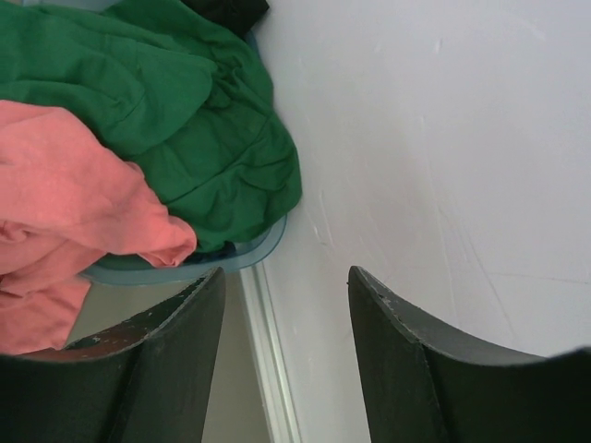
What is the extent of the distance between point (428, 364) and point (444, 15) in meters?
0.263

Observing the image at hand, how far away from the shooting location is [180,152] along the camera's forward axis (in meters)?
0.382

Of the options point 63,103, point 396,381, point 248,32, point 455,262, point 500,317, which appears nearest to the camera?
point 396,381

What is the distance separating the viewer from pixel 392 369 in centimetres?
8.7

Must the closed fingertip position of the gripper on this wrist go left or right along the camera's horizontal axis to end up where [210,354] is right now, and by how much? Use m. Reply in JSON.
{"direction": "left", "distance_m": 0.025}

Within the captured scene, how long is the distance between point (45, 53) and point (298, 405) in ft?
1.548

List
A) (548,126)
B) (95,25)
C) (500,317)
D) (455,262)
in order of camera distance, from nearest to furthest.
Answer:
(548,126), (500,317), (455,262), (95,25)

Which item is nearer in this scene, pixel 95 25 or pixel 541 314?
pixel 541 314

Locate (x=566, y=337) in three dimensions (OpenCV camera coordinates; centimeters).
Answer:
(15.5, 6.5, 20.5)

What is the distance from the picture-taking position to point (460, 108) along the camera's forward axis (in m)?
0.246

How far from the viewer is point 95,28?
32.9 centimetres

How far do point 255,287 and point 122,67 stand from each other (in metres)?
0.296

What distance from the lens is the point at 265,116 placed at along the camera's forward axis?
435mm

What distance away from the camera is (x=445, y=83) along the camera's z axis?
25.4cm

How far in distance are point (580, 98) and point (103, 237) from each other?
33.4cm

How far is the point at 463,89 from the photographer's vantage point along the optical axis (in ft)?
0.797

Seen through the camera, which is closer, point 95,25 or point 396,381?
point 396,381

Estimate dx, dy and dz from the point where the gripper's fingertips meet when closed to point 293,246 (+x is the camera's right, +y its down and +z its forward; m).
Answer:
(0.001, 0.008, 0.307)

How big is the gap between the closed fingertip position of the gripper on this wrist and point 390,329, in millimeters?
66

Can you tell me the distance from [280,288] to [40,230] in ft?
0.975

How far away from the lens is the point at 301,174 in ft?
1.389

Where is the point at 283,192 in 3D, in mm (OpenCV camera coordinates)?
(-13, -37, 421)

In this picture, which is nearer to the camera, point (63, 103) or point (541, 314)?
point (541, 314)

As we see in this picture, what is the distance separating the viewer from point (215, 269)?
5.46 inches

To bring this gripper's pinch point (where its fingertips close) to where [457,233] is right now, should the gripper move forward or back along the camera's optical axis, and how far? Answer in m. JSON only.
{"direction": "forward", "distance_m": 0.108}

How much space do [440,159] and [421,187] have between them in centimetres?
2.7

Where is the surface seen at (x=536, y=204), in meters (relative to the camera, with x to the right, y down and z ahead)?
(0.142, -0.012, 0.211)
